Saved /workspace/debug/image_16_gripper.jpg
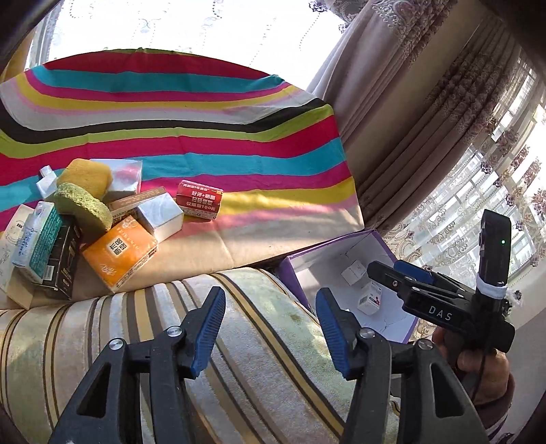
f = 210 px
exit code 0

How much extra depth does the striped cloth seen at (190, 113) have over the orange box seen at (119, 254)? 279 mm
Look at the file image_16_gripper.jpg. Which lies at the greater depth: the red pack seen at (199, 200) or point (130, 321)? The red pack seen at (199, 200)
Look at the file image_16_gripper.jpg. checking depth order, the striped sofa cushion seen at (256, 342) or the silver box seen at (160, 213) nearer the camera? The striped sofa cushion
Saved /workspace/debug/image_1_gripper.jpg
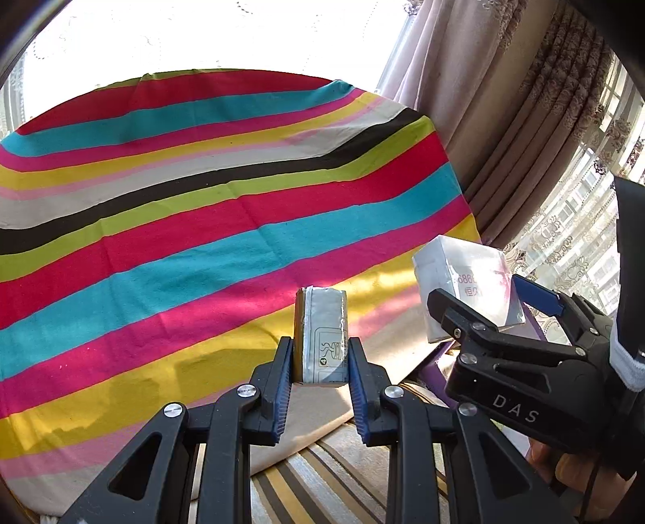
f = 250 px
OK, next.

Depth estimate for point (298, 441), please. 166 mm
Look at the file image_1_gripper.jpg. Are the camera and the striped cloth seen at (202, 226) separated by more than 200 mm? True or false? True
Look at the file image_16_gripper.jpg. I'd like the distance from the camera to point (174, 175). 294 mm
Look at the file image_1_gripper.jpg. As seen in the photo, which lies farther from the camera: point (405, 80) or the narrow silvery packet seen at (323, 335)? Point (405, 80)
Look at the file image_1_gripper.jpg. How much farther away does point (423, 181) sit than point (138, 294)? 217 mm
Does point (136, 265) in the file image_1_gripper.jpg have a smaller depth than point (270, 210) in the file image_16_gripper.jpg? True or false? True
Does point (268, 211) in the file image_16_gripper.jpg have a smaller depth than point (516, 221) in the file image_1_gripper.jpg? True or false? True
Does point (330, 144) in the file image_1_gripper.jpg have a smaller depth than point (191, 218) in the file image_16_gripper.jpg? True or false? False
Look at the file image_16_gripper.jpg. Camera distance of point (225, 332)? 135 mm
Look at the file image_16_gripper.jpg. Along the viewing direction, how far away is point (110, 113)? 318 mm
